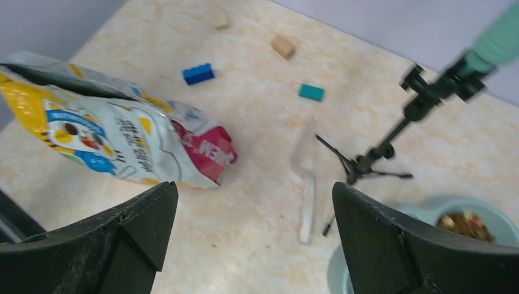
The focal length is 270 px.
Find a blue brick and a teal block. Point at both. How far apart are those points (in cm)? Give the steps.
Blue brick: at (199, 73), depth: about 56.4 cm
Teal block: at (310, 92), depth: about 54.6 cm
Difference across the image: about 23.8 cm
Depth difference = 56.4 - 54.6 = 1.8 cm
Total distance = sqrt(difference across the image^2 + depth difference^2) = sqrt(23.8^2 + 1.8^2) = 23.9 cm
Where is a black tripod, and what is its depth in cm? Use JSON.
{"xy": [458, 82], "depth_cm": 21.3}
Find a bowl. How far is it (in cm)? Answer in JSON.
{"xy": [428, 212], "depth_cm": 41.7}
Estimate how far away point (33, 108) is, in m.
0.348
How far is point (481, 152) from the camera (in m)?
0.488
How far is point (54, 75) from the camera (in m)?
0.273
